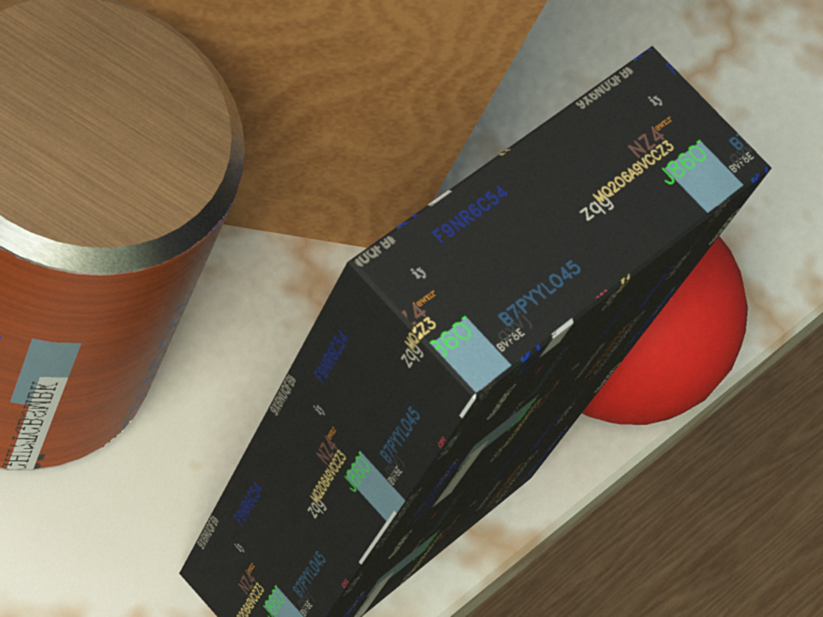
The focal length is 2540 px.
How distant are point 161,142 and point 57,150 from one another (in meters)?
0.024

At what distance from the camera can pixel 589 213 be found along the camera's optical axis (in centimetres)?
52.8

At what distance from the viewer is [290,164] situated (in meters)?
0.667

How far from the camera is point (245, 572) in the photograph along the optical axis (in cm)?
61.1

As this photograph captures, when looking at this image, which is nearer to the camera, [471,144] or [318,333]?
[318,333]

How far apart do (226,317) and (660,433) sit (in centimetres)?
12.4

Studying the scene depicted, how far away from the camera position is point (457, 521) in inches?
25.05

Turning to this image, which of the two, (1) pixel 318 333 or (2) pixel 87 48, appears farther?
(2) pixel 87 48

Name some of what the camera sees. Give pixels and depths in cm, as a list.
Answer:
- box (471, 347): 50.3 cm

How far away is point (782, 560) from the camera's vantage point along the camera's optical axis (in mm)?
1722

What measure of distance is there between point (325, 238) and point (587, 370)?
0.430ft

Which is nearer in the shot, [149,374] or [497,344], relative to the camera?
[497,344]

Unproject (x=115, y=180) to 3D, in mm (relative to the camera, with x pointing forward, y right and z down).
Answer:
(559, -65, -28)

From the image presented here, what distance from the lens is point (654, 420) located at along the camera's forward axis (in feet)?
2.214

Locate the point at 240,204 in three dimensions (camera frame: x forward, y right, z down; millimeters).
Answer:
(684, -46, -28)

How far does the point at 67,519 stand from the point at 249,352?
0.071 m

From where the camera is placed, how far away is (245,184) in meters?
0.676

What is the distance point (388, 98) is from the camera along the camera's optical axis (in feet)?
2.101
